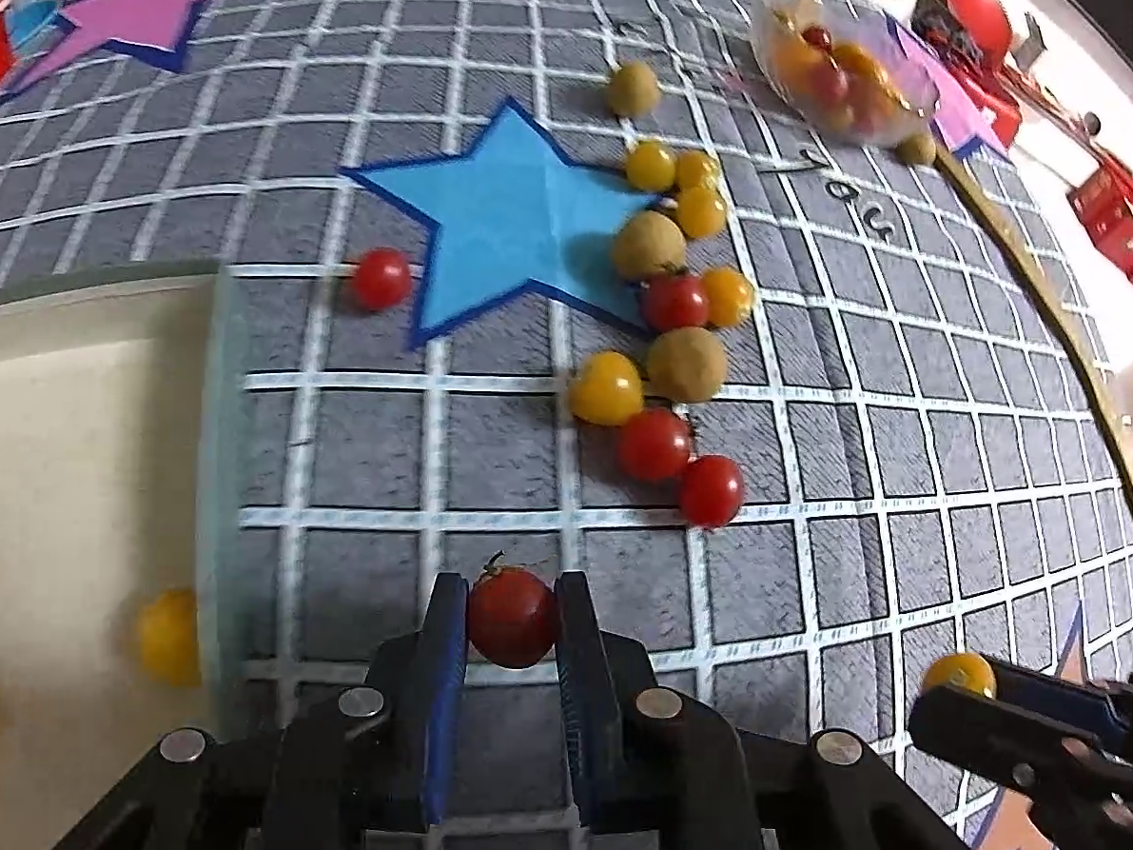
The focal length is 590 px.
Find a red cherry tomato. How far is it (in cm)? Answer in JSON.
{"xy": [714, 482], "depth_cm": 16.2}
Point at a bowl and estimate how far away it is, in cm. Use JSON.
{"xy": [863, 91], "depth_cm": 22.9}
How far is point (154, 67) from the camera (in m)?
0.23
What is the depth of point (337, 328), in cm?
18.4
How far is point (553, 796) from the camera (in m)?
0.14
